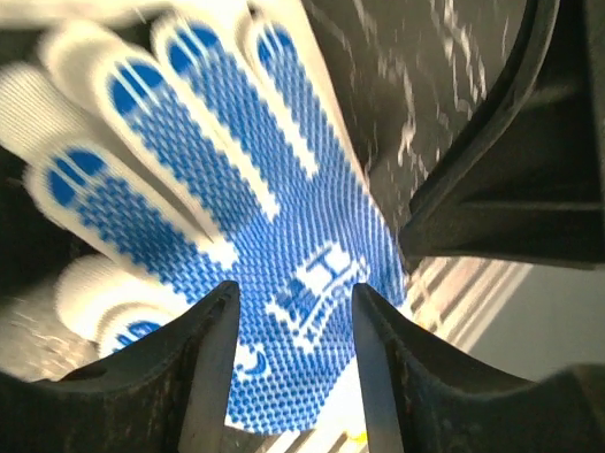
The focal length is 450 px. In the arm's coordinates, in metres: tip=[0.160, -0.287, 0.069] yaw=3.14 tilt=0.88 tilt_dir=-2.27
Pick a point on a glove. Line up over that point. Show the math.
Glove: at (250, 220)
Spot straight below the gripper: (224, 258)
Error right in the image ~ 0.012 m
Error up in the image ~ 0.015 m
Image right, in the arm's axes = (cos(yaw), sin(yaw)) = (cos(3.14), sin(3.14)) = (-1.000, 0.002)
Image up, in the arm's axes = (-sin(yaw), cos(yaw)) = (-0.002, -1.000)
Move = error right * image right + error up * image up = 0.012 * (-1.000, 0.002) + 0.015 * (-0.002, -1.000) = (-0.012, -0.015) m
Target = tip + move = (0.160, -0.287) + (-0.012, -0.015) = (0.148, -0.302) m
Distance to move = sqrt((-0.012)**2 + (-0.015)**2) = 0.019 m
Lined up before moving (within 0.02 m)? 0.019 < 0.02, so yes
